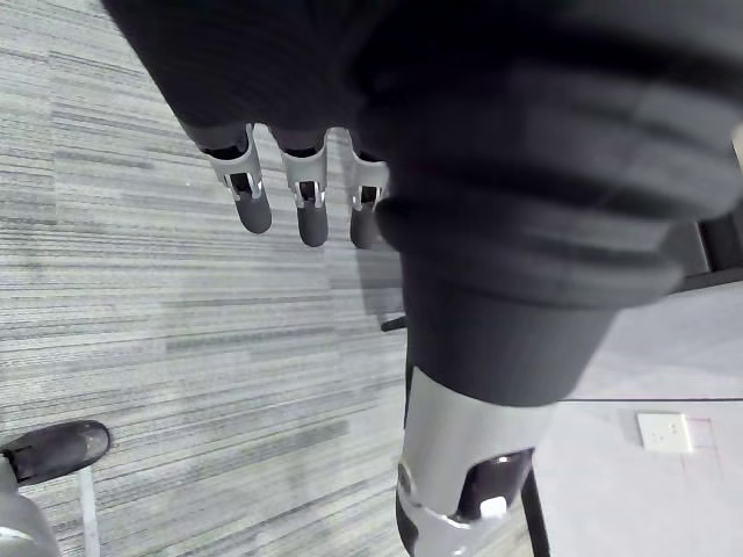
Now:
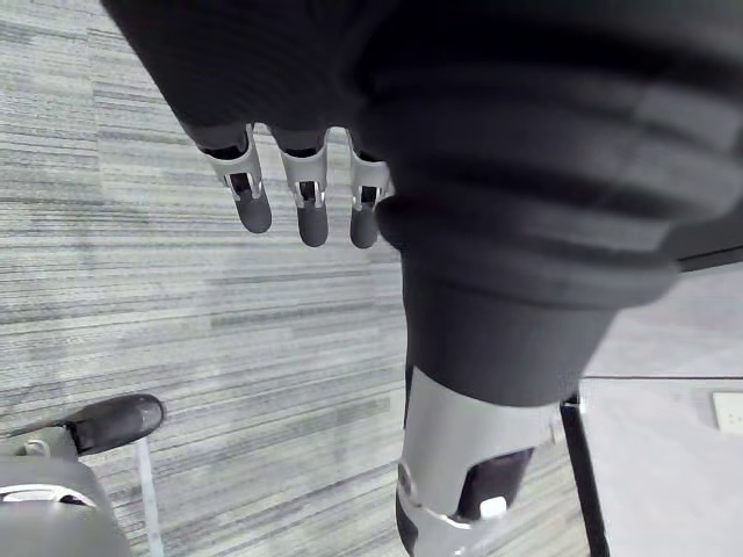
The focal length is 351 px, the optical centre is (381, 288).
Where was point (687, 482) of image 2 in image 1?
[621, 494]
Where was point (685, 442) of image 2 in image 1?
[618, 456]
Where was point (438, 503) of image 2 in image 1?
on the gripper
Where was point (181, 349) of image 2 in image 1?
[132, 374]
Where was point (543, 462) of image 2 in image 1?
hidden
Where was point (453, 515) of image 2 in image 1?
on the gripper
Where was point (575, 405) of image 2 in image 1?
hidden
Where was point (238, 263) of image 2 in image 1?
[197, 286]
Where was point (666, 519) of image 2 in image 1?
[605, 531]
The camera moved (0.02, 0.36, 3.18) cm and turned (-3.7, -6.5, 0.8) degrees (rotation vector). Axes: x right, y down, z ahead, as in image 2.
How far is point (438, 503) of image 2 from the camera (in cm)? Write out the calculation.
In image 1: it moves with the camera, so can't triangulate
Estimated depth ≈ 7.7 cm
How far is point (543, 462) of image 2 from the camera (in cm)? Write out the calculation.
In image 1: hidden, so can't triangulate
Estimated depth ≈ 90.7 cm
